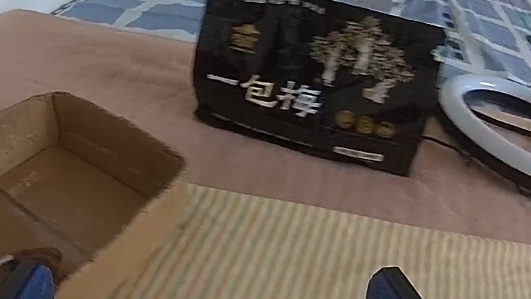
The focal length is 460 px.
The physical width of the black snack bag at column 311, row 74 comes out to 14.6 centimeters.
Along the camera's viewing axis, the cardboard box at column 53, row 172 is 40.0 centimeters out.
